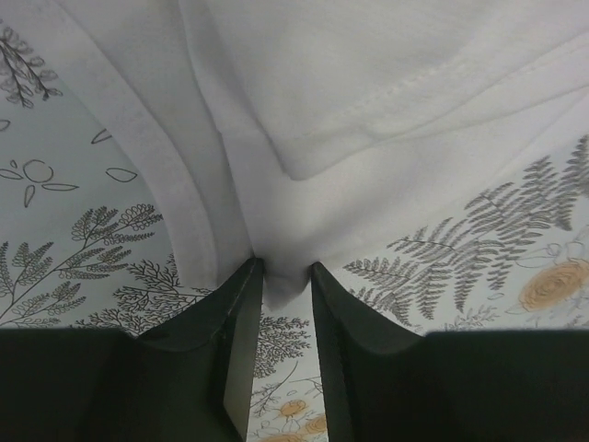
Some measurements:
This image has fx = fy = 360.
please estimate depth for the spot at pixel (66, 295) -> That's 14.3 centimetres.
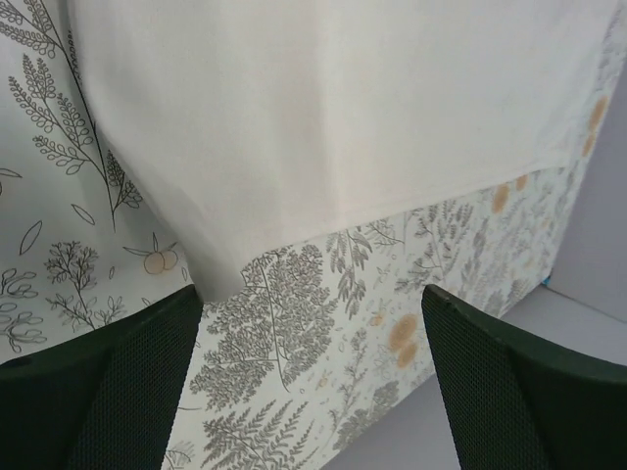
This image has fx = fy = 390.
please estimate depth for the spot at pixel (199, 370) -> That's 21.3 centimetres.
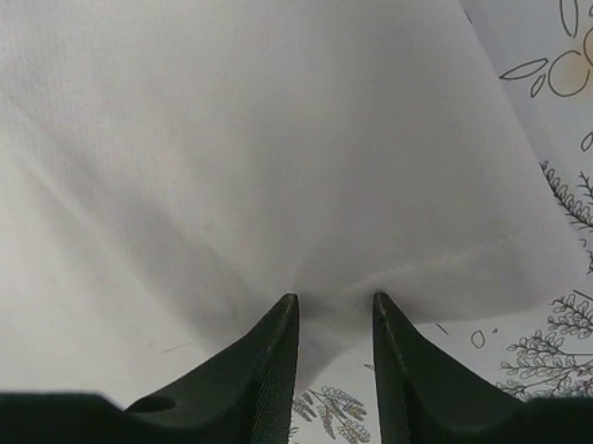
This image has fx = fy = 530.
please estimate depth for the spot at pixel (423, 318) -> That's 15.6 centimetres.
